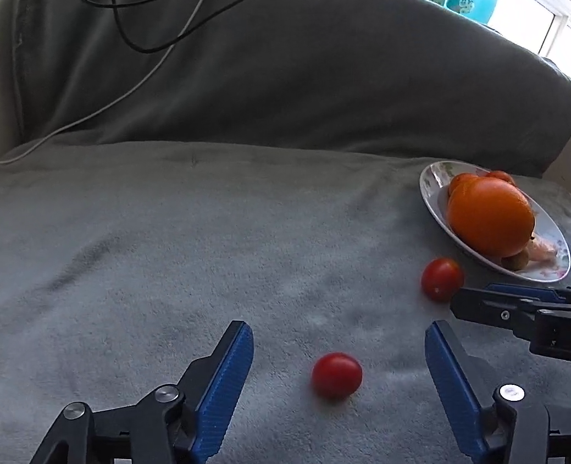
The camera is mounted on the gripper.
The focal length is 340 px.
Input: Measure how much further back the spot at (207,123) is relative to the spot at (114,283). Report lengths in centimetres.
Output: About 15 cm.
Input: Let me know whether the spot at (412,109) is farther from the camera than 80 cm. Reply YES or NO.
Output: NO.
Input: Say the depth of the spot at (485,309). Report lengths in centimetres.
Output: About 16 cm.
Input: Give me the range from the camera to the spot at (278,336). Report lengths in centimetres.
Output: About 19 cm.
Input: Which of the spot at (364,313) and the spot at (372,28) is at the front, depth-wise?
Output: The spot at (364,313).
